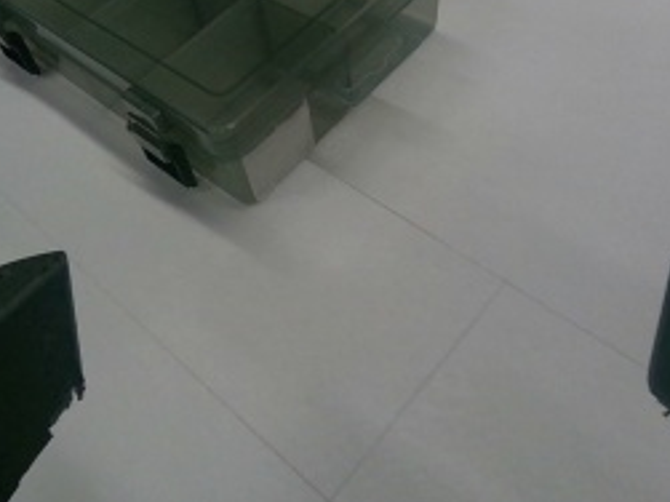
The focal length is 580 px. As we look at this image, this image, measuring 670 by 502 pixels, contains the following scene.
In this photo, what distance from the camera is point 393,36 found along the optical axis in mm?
235

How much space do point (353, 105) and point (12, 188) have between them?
0.503ft

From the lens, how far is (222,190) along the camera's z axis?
0.234 meters

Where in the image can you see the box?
[204,25]

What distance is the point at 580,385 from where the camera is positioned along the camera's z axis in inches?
7.18

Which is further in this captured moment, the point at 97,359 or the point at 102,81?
the point at 102,81

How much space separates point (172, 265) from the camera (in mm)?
219

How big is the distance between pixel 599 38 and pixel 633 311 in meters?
0.130

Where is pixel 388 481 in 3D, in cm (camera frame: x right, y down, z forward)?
(1.6, 6.8, 17.4)

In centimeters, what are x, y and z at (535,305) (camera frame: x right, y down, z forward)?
(6.6, 1.8, 19.7)

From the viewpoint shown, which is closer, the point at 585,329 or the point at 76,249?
the point at 585,329

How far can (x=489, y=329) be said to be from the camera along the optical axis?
194mm

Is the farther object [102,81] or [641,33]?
[641,33]

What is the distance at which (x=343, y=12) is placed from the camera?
21.2cm

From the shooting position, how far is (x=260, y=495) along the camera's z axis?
17.5cm

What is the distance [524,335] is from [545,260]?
0.030 metres

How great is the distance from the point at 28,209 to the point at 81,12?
0.085 meters

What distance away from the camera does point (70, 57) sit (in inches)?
9.10
